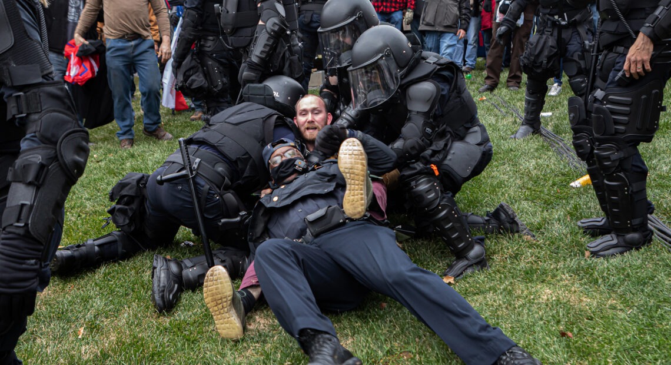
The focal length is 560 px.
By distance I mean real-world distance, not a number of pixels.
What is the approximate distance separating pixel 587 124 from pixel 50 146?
3392mm

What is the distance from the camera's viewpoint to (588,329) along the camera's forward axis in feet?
9.39

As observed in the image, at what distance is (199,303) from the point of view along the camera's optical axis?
3498 millimetres

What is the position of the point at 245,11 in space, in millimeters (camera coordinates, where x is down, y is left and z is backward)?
(-1860, 983, -6102)

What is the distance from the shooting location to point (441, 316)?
2.70 m

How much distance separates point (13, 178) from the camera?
1940mm

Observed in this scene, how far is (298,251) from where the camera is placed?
9.98 ft

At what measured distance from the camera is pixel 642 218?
369cm

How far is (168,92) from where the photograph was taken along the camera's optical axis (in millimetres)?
8977

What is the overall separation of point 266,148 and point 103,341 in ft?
5.05

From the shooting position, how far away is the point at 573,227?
4.12 m

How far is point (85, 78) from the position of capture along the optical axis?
7137 millimetres

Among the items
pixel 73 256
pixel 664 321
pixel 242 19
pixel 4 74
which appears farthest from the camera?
pixel 242 19

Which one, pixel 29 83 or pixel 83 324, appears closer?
pixel 29 83

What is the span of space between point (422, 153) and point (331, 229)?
1.21 metres

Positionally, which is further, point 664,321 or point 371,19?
point 371,19

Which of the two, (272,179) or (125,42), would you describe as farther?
(125,42)

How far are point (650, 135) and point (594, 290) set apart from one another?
1071 mm

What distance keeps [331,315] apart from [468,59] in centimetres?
864

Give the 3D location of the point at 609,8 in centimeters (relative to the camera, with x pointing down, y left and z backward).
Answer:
(-108, -170, -349)

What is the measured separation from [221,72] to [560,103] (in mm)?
4718

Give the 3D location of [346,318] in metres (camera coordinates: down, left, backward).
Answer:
(0.78, -0.07, -3.22)

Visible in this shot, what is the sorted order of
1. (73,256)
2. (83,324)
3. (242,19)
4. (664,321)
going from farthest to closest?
(242,19) → (73,256) → (83,324) → (664,321)
